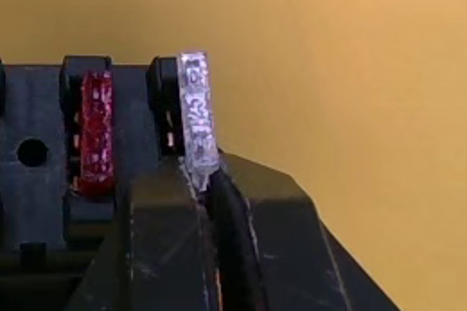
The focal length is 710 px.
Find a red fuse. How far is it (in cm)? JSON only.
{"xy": [97, 166], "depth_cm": 10.8}
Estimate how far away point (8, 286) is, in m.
0.12
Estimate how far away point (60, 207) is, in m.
0.11
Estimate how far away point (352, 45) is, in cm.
15.7
